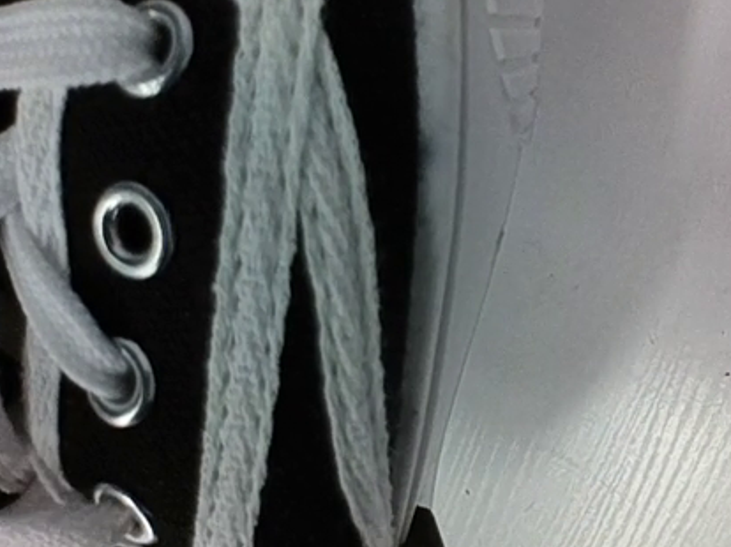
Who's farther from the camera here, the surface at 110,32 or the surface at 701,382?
the surface at 701,382
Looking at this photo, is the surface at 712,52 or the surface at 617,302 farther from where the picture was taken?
the surface at 617,302
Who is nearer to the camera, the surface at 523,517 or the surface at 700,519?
the surface at 700,519
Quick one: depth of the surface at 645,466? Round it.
7 in
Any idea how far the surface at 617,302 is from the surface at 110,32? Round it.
7 in
